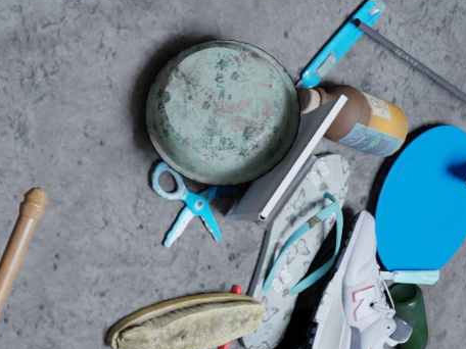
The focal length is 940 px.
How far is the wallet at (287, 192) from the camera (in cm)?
106.2
